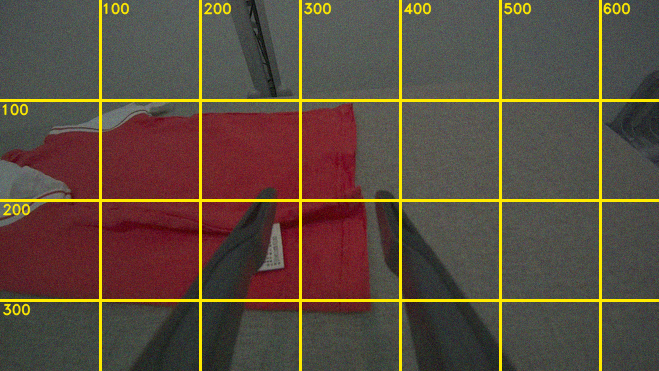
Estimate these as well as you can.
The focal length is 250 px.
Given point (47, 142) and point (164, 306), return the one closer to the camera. Of point (47, 142) and point (164, 306), the one in front from the camera's view is point (164, 306).
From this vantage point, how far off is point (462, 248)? The camera sees point (462, 248) at a depth of 6.7 inches.
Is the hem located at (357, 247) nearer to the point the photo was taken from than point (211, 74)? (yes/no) yes
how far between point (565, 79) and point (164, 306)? In the real scene, point (565, 79) and point (164, 306) are separated by 35.6 inches, point to point.
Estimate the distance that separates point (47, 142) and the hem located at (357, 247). Point (47, 142) and the hem located at (357, 247) sit about 17.2 inches from each other.
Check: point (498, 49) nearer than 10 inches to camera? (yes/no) no
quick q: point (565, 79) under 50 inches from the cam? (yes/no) yes
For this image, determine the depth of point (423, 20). The photo places point (423, 20) at a depth of 21.2 inches.
